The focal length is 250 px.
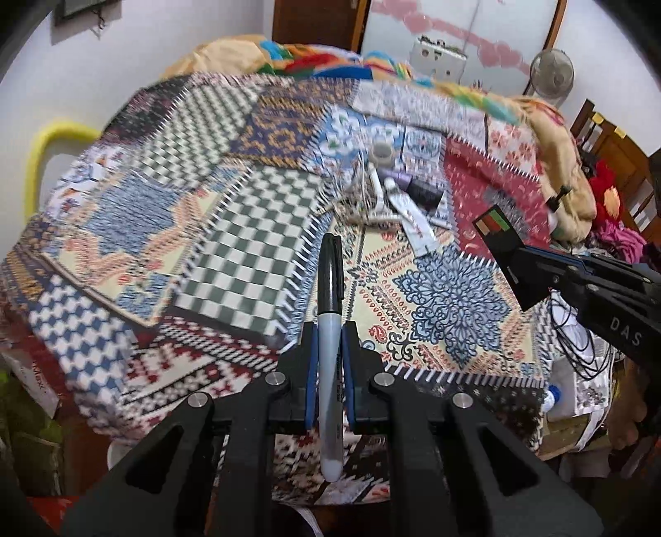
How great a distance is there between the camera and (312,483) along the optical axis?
0.517ft

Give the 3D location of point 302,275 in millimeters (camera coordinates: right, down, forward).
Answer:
(-26, 8, 226)

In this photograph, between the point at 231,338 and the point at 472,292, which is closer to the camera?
the point at 231,338

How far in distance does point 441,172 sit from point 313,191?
208 mm

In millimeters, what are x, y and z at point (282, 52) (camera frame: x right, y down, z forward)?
(-143, -632, 541)

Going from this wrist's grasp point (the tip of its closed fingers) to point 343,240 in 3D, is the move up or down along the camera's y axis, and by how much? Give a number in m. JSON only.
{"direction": "up", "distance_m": 0.061}

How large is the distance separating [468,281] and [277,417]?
244 mm

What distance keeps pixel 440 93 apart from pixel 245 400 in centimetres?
55.3

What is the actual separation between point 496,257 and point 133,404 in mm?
311

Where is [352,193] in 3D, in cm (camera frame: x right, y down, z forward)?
(2.5, -8.7, 29.1)

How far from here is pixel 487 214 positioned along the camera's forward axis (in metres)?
0.15

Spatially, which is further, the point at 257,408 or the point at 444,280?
the point at 444,280

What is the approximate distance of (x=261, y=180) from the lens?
0.29 m

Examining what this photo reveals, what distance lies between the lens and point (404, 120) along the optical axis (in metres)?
0.37

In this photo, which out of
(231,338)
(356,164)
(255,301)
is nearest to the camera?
(231,338)

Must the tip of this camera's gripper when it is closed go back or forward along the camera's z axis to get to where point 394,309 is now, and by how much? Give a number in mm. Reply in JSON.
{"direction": "forward", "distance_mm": 88}

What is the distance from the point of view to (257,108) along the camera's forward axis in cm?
35.1

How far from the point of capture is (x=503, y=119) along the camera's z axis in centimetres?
37.5

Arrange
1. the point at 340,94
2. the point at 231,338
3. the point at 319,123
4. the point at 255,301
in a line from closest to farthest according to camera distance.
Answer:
1. the point at 231,338
2. the point at 255,301
3. the point at 319,123
4. the point at 340,94

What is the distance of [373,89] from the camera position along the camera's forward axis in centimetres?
38.6

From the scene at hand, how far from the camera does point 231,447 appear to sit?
49 mm

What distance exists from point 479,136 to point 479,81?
1.80 m

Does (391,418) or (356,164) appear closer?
(391,418)

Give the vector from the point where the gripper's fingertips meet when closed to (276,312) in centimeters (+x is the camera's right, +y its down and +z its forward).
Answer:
(-4.5, 0.3, 7.3)

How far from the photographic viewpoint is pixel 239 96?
0.35 metres

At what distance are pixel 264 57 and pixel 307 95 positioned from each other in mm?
274

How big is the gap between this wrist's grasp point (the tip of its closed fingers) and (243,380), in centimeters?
9.5
